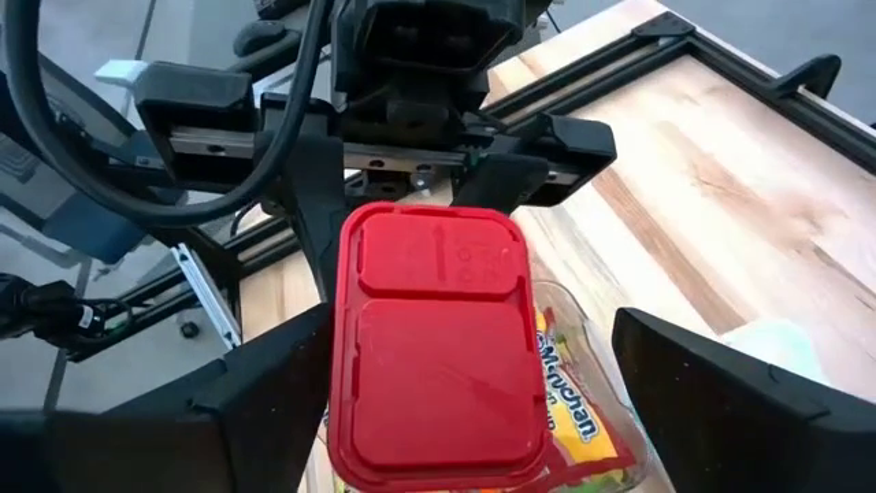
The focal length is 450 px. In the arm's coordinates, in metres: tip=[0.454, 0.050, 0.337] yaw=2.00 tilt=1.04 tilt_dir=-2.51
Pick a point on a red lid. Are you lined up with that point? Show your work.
Red lid: pixel (431, 341)
Going straight down, the gripper lands at: (481, 324)
Gap right in the picture ≈ -0.008 m
Gap up in the picture ≈ -0.008 m
Picture right, in the arm's axes = (cos(yaw), sin(yaw)) = (cos(2.00), sin(2.00)) = (-0.416, 0.909)
Picture up, in the arm's axes = (-sin(yaw), cos(yaw)) = (-0.909, -0.416)
Move = gap right × picture right + gap up × picture up = -0.008 × (-0.416, 0.909) + (-0.008) × (-0.909, -0.416) = (0.011, -0.004) m
Goal = tip + move = (0.454, 0.050) + (0.011, -0.004) = (0.465, 0.046) m
Length of the move = √(0.011² + (-0.004)²) = 0.012 m
Lined up (within 0.02 m)? 0.012 < 0.02, so yes
